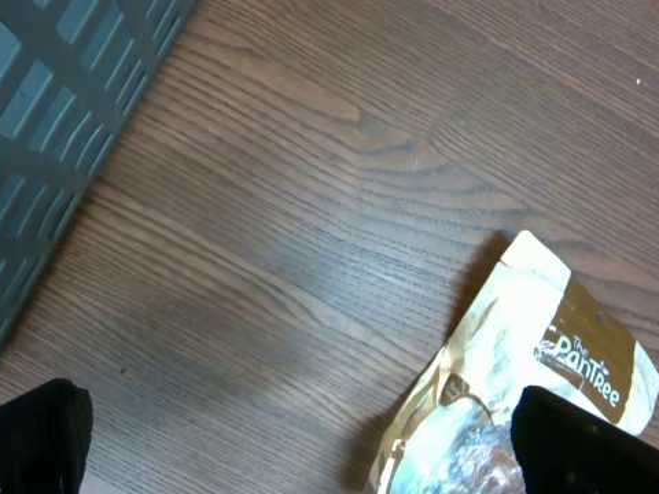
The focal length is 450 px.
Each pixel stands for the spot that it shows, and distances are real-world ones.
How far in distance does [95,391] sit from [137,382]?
2.6cm

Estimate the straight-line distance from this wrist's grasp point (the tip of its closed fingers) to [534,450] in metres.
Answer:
0.049

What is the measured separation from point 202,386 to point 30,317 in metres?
0.113

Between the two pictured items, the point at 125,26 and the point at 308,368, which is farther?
the point at 308,368

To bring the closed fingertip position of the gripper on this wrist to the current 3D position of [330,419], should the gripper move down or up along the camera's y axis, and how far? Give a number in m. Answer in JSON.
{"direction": "down", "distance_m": 0.077}

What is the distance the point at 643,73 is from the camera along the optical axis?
0.329 metres

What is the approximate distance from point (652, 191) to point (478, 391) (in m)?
0.195

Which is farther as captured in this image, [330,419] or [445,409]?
[330,419]

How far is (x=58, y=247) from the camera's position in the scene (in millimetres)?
262

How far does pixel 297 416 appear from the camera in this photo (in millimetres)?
284

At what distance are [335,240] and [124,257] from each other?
13.4 centimetres

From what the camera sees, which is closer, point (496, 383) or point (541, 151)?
point (496, 383)

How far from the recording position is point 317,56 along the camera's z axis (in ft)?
0.958

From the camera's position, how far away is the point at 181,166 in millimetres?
276

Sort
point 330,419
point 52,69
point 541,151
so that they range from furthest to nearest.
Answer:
point 541,151, point 330,419, point 52,69

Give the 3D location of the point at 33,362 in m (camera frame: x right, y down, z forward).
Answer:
(-0.181, 0.071, 0.259)

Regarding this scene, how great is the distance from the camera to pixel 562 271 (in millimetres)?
292

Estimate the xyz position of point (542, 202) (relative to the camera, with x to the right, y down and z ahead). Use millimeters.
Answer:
(145, -31, 314)

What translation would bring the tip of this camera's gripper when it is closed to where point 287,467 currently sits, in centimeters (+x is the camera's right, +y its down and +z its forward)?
(-1.9, 10.7, 18.8)

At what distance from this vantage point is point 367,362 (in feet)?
0.958

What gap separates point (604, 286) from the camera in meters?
0.320

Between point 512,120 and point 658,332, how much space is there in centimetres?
18.1

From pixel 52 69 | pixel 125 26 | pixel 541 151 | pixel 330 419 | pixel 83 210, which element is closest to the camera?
pixel 52 69

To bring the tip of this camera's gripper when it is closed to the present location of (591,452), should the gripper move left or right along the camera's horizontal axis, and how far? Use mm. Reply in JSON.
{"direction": "right", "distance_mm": 50}

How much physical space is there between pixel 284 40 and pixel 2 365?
27.0 centimetres

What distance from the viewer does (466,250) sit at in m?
0.305

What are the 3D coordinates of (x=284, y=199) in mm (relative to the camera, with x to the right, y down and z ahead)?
(-29, -30, 286)
